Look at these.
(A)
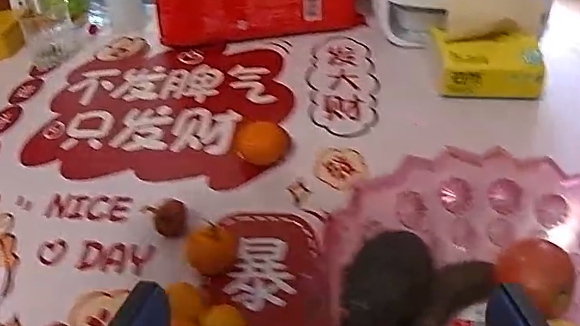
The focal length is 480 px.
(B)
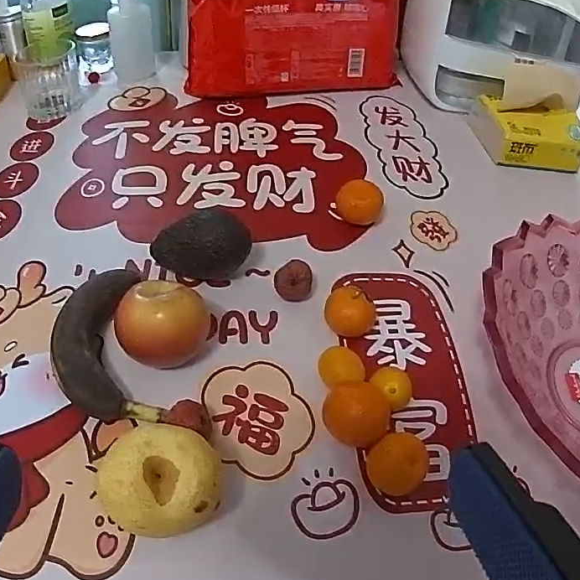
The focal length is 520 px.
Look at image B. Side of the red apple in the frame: left.
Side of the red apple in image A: right.
